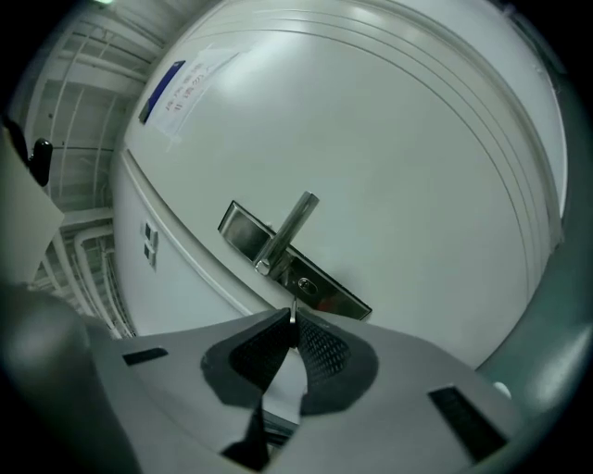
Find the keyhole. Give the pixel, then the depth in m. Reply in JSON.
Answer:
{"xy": [303, 285], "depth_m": 0.243}

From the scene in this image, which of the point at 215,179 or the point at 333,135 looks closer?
the point at 333,135

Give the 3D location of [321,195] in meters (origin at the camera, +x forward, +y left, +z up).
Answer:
(0.217, -0.041, 0.071)

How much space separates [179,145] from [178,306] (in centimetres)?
59.4

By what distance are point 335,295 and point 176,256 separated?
490 mm

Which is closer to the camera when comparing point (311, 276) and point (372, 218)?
point (372, 218)

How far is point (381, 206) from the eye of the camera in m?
0.20

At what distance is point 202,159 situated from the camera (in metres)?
0.25

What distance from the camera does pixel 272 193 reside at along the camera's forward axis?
0.764 ft

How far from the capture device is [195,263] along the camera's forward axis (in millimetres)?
333

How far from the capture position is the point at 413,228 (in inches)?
7.68

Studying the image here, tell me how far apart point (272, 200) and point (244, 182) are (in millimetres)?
67

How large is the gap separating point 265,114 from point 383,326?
47.9cm

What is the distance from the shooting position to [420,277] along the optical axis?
20.6cm

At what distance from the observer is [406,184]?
0.18 meters

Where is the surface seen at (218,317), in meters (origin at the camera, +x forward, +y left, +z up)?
(0.390, 0.255, -0.252)

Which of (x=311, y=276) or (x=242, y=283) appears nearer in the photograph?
(x=311, y=276)

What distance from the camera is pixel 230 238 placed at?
10.31 inches
